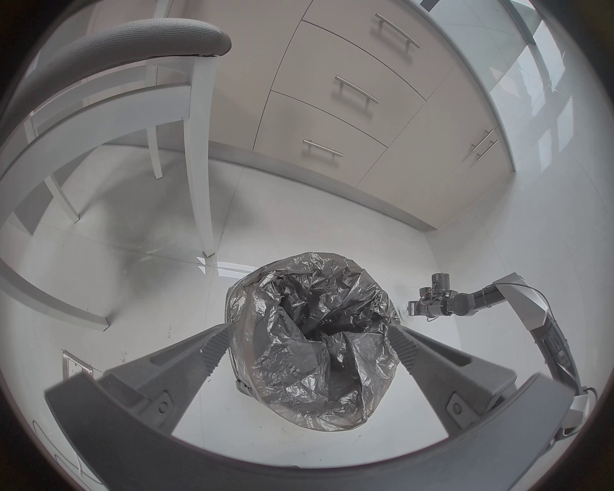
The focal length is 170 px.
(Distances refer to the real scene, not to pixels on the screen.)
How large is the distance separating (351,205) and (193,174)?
751 millimetres

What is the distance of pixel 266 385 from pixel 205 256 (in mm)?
376

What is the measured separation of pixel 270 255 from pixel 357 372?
0.39m

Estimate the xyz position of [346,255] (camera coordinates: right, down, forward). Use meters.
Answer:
(0.151, 0.035, 0.623)

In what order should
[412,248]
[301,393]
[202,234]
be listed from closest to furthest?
[301,393], [202,234], [412,248]

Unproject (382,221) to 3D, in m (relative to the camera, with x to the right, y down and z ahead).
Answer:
(0.431, -0.141, 0.888)

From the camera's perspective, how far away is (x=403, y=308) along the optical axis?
618mm

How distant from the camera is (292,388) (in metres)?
0.13

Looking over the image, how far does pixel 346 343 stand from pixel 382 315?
0.246 ft

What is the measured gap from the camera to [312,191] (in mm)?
740

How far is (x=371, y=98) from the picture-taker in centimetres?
37.1

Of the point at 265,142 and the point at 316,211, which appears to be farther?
the point at 316,211

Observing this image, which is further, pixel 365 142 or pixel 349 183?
pixel 349 183

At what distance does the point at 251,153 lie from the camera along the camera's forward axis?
0.59 m

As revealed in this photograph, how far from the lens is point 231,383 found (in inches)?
10.97

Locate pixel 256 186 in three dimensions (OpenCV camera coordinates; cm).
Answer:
(-19.5, -23.5, 61.3)

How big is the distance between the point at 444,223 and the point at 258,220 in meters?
1.19

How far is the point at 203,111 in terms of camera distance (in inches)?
5.28

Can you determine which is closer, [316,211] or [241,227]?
[241,227]

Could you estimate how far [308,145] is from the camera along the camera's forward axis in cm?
53.3

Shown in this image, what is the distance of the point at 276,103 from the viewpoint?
1.314 feet

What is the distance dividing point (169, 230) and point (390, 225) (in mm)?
1032

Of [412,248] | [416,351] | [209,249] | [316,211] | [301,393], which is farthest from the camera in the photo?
[412,248]
